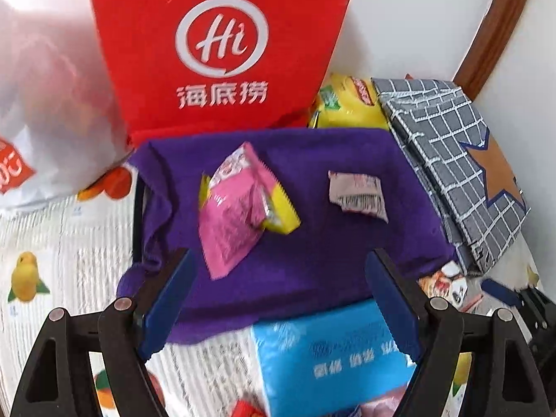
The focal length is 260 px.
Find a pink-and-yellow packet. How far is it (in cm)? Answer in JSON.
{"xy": [239, 215], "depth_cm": 21.9}
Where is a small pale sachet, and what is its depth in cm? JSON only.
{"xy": [358, 196], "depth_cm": 28.8}
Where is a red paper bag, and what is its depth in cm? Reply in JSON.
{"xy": [223, 19], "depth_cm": 18.4}
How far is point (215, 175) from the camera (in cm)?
23.2
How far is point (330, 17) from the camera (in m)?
0.201
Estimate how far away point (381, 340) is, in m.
0.164
